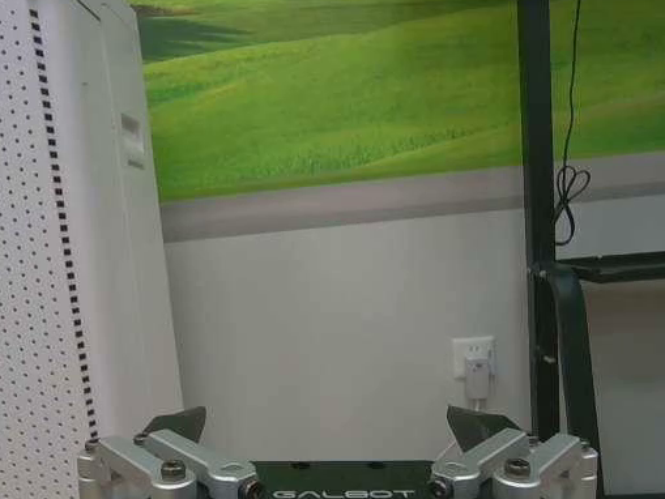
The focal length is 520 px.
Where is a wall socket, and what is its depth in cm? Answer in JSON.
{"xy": [465, 346], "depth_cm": 104.6}
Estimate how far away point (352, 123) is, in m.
1.00
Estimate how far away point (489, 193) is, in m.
1.01
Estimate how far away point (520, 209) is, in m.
1.01
